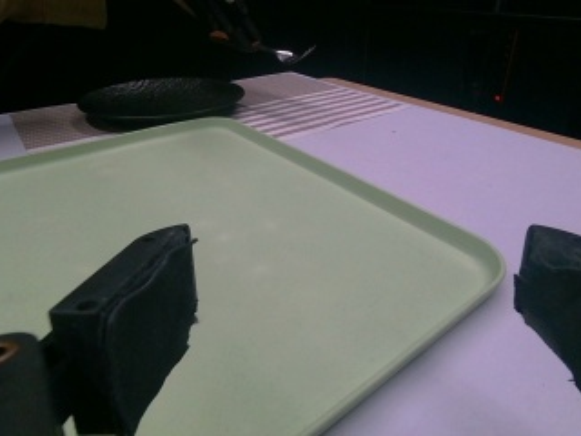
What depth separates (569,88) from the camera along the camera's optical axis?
1336 mm

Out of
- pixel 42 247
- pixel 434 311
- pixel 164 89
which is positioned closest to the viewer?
pixel 434 311

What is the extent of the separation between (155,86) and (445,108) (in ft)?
1.420

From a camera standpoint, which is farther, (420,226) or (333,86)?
(333,86)

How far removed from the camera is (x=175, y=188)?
0.345 meters

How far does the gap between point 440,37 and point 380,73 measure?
0.294 metres

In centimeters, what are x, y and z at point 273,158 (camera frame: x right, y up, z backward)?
(-1.6, 5.8, -39.3)

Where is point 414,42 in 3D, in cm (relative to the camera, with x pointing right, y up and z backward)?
(50.6, 71.2, -156.0)

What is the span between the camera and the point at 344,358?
185 millimetres

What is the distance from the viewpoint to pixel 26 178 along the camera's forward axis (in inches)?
14.55

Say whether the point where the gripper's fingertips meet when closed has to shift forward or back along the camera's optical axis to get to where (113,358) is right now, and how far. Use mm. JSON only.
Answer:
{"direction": "back", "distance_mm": 48}

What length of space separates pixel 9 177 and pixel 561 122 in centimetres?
167.1

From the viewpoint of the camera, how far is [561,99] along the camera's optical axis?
136.7cm

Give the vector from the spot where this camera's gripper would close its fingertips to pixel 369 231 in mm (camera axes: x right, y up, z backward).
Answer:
(38, -3, -165)

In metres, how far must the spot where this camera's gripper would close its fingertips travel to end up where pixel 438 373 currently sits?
0.105

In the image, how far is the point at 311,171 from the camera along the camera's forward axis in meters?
0.363

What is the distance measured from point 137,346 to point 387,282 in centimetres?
18.2

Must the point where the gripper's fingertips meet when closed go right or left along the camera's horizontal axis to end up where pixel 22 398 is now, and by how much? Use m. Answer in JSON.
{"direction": "left", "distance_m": 0.051}

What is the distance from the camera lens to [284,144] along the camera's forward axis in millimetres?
396

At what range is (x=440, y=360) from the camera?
0.183 m

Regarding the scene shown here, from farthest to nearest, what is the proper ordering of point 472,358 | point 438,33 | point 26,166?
1. point 438,33
2. point 26,166
3. point 472,358

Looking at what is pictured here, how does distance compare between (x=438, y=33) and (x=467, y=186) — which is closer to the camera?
(x=467, y=186)

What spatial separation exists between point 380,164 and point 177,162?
7.80 inches

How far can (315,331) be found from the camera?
0.200m

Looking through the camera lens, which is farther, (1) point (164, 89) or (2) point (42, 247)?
(1) point (164, 89)

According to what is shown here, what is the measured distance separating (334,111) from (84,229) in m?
0.361

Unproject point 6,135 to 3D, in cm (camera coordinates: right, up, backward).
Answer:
(-33.2, 9.7, -48.9)
